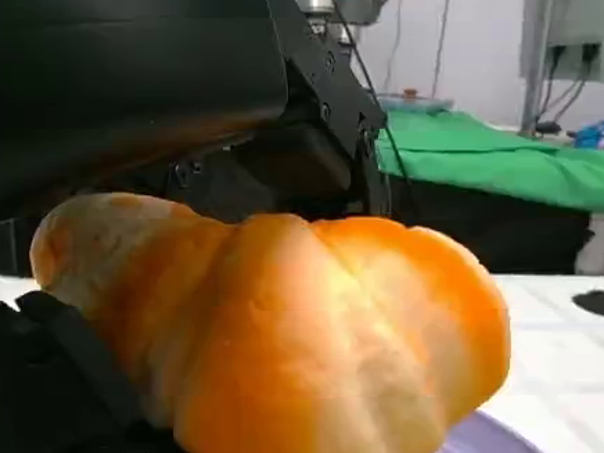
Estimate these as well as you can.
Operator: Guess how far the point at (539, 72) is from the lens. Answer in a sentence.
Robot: In this image, the depth of the point at (539, 72) is roughly 50.7in.
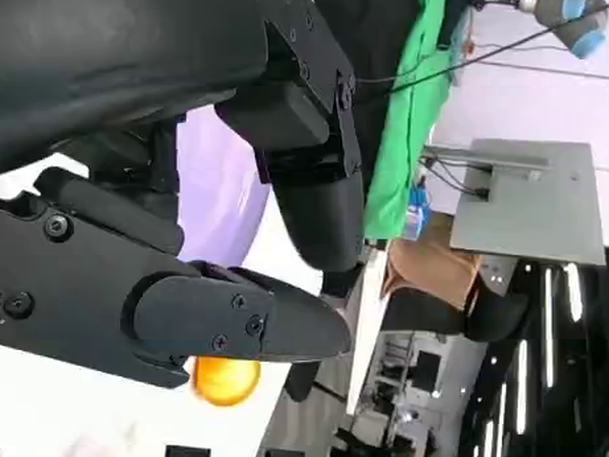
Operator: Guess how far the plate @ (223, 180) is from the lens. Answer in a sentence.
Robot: In this image, the depth of the plate @ (223, 180) is roughly 17.0in.
